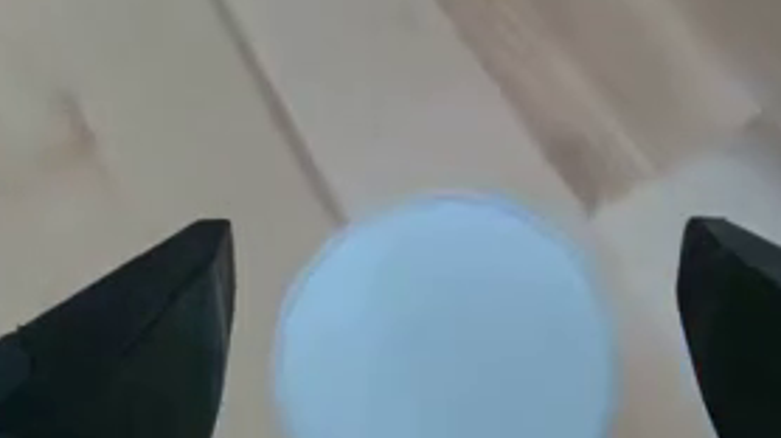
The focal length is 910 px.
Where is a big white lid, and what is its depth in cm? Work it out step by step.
Location: (445, 366)
Edge pixels: (273, 370), (616, 370)
Apparent span = 616 - 273 = 343 px
True span ≈ 4.5 cm
Distance from the camera = focal length · true span / apparent span = 910 · 4.5 / 343 = 11.9 cm
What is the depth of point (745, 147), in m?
0.193
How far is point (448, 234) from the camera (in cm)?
12.8
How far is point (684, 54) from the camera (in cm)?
20.5
